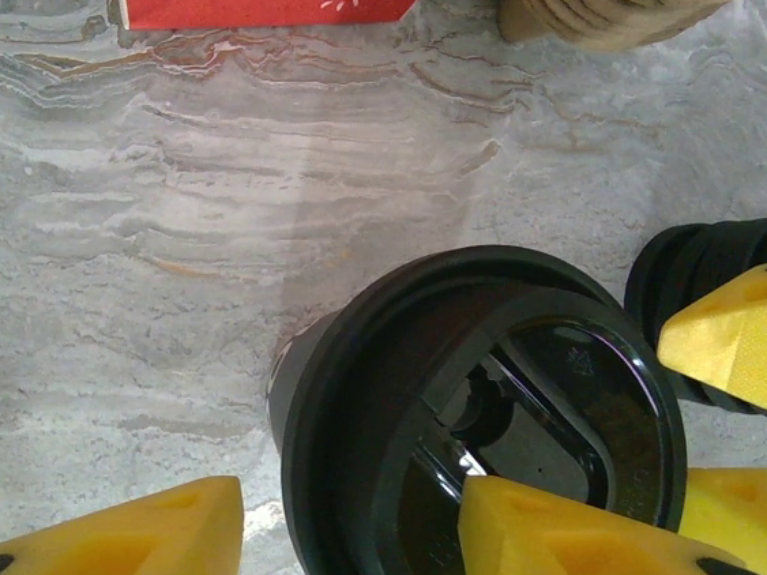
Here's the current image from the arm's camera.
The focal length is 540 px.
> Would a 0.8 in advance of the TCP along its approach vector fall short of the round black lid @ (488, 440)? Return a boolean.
False
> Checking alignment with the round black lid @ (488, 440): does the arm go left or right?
right
